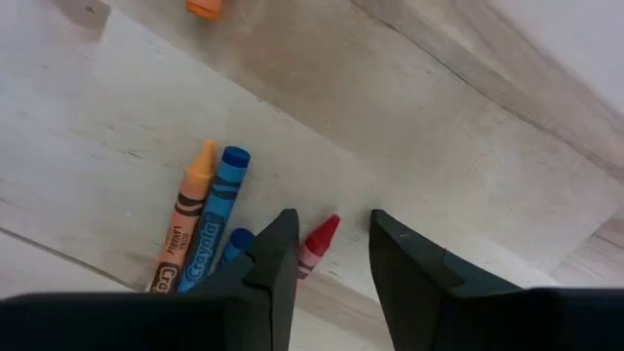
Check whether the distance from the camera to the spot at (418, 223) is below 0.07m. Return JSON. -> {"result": false}
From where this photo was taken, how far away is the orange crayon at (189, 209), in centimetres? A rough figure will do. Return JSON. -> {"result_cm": 11}
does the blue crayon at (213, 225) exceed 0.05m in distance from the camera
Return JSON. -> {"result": true}
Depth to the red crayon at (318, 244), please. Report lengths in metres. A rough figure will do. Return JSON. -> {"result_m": 0.11}
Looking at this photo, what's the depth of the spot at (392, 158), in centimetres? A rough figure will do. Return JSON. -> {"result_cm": 11}
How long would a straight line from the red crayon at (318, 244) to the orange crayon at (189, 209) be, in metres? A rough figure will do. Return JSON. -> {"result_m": 0.05}
